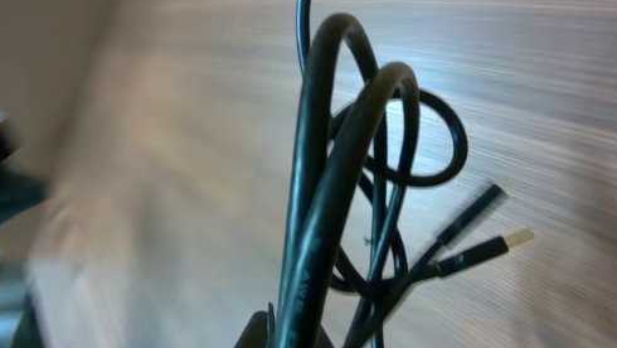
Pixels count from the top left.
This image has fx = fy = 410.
Measured point to point, the surface at 530,202 and the surface at 63,262 are 75 cm apart.
When the surface at 116,312 and the surface at 57,17 are compared by distance to the camera, the closer is the surface at 116,312.
Of the surface at 423,208 and the surface at 530,202, the one in front from the camera's view is the surface at 530,202.
